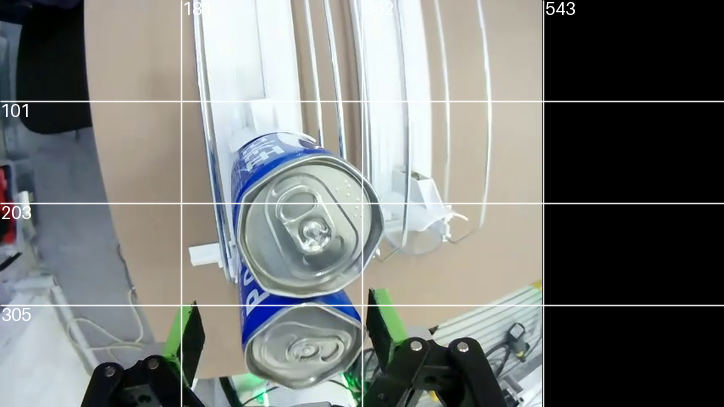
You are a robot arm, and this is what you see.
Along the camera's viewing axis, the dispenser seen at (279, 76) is 210 mm out.
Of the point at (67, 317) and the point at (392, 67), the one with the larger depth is the point at (67, 317).
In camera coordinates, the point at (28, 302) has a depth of 1108 mm.
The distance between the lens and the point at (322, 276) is 108 mm.
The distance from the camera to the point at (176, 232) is 243 mm.
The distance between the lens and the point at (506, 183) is 278 mm.
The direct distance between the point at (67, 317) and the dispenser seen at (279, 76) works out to 1562 mm.
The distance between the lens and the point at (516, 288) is 342 mm.
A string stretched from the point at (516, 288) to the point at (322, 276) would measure 426 mm.
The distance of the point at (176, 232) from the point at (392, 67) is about 221 mm.
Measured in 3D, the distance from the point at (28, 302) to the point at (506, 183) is 1727 mm.
